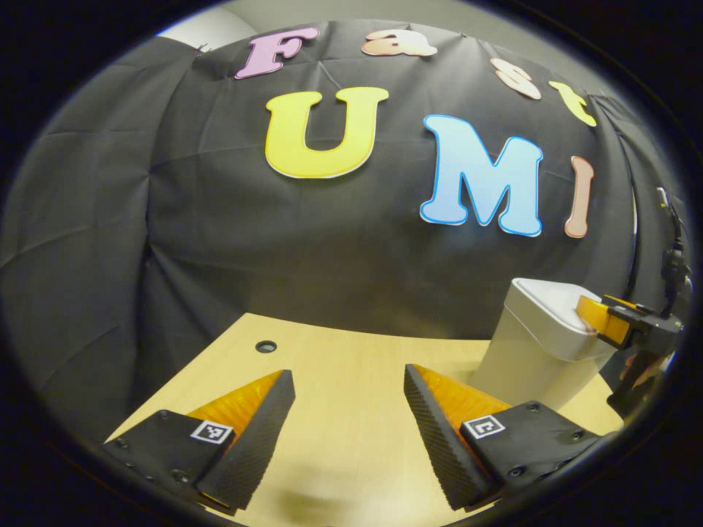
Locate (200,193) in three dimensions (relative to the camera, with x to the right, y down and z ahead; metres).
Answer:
(-0.487, -0.262, 0.616)

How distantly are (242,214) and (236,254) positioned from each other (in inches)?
5.46

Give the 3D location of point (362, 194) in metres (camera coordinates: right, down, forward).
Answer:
(0.028, -0.202, 0.578)

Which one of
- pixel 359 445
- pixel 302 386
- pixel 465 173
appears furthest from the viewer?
pixel 465 173

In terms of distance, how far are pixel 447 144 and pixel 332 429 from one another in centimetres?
79.8

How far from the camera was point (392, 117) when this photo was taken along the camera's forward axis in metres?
0.516

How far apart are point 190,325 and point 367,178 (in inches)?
34.60

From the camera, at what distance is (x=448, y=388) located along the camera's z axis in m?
0.105

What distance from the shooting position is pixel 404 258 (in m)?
0.606

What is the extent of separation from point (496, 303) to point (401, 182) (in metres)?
0.494

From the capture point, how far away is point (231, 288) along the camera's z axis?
68.8 centimetres

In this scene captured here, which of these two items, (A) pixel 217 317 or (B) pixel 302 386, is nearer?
(B) pixel 302 386

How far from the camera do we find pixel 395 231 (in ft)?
1.938

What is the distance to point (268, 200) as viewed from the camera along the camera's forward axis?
0.603m

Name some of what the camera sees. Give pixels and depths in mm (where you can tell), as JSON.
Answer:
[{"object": "bin", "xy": [536, 359]}, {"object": "bare table", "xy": [345, 366], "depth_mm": 551}]

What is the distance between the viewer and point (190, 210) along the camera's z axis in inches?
24.87

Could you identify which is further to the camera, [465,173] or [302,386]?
[465,173]

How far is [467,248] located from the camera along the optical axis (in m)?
0.584
